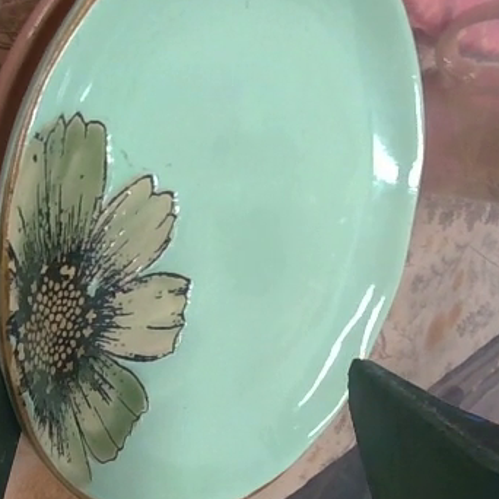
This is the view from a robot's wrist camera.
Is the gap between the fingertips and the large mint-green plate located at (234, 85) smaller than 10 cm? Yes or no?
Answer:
Yes
